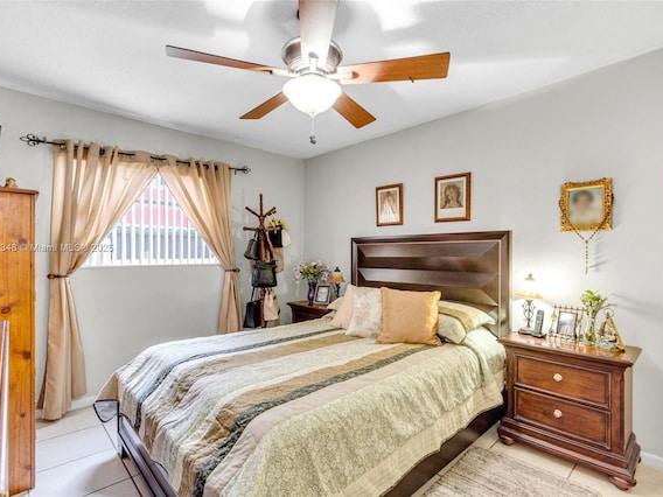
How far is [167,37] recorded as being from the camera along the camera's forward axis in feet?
6.89

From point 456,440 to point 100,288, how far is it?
3.23 metres

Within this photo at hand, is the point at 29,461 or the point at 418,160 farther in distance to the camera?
the point at 418,160

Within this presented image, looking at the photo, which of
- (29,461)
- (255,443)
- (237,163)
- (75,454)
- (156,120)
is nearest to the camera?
(255,443)

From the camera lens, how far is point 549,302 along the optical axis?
103 inches

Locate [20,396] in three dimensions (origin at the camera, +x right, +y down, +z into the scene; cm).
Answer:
(-176, 84, 196)

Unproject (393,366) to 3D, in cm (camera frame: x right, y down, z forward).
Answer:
(38, 72, 207)

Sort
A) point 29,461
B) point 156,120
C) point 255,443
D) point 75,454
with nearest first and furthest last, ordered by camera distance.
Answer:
point 255,443 → point 29,461 → point 75,454 → point 156,120

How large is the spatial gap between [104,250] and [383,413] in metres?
3.00

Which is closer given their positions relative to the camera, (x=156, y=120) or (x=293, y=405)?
(x=293, y=405)

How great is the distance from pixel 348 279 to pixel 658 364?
2.77 m

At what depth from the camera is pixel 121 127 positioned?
3309mm

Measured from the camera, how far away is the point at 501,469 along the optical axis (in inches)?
84.1

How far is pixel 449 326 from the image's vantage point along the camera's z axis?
101 inches

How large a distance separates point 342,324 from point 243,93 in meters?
2.16

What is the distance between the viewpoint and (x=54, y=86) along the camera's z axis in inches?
108

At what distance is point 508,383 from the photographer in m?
2.48

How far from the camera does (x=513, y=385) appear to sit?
245cm

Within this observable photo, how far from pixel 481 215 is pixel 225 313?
285 cm

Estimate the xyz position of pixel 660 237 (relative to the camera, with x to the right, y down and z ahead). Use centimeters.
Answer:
(213, -7, 217)

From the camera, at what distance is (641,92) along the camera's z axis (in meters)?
2.25

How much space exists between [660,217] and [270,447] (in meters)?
2.69

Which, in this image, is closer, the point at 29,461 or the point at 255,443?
the point at 255,443
